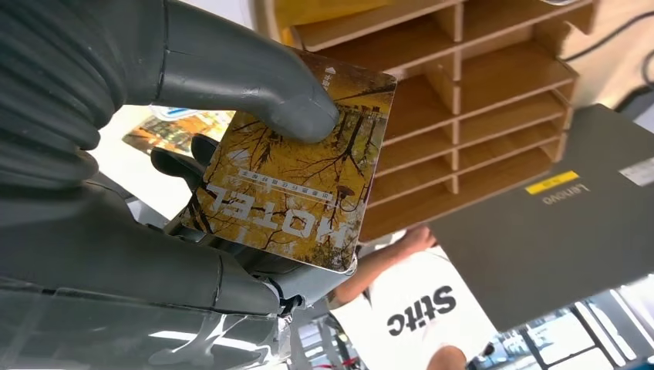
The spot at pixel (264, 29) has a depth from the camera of 24 centimetres.
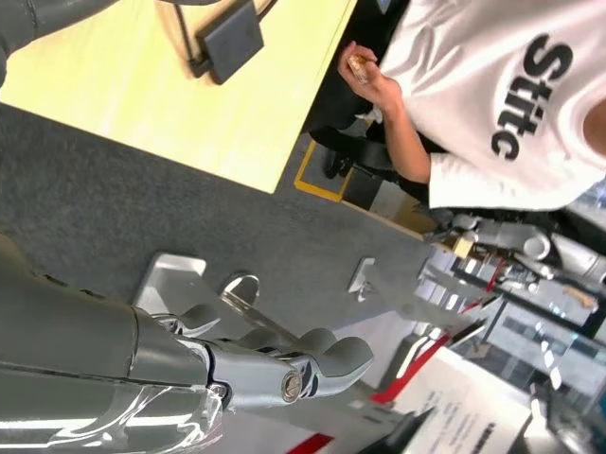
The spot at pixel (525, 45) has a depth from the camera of 89 centimetres.
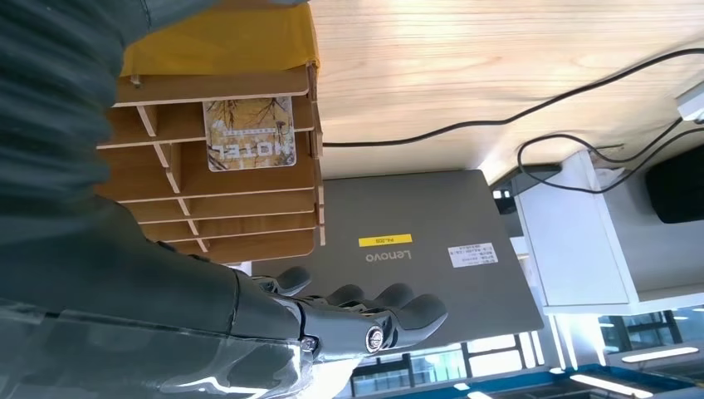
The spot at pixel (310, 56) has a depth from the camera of 22 centimetres.
